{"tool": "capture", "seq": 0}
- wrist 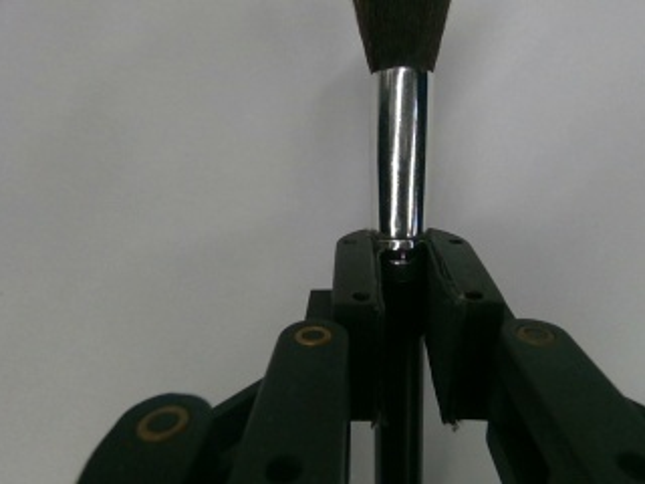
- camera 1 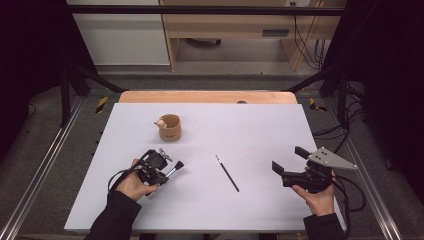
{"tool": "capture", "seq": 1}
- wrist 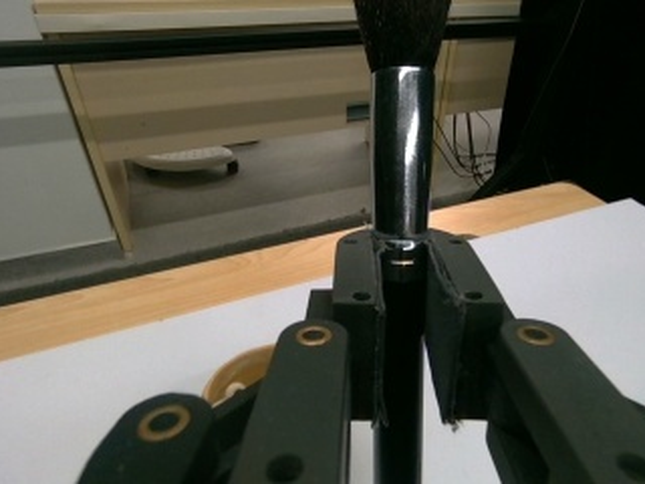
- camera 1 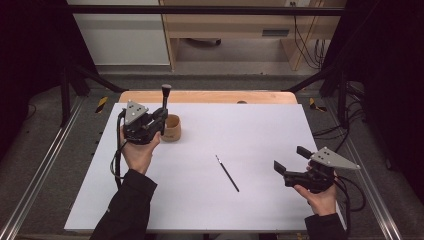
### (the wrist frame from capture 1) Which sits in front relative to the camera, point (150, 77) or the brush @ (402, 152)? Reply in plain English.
the brush @ (402, 152)

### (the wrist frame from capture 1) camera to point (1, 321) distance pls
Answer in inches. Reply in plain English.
Roughly 16.8 inches from the viewpoint.

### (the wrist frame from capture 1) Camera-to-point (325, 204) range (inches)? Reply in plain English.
Roughly 69.1 inches from the viewpoint.

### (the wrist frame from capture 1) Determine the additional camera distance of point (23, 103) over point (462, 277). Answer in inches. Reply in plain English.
Looks like 42.8 inches.

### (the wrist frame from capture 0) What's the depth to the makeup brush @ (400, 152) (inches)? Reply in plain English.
3.2 inches from the camera.

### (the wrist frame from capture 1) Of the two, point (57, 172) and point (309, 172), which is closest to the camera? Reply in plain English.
Closer: point (57, 172)

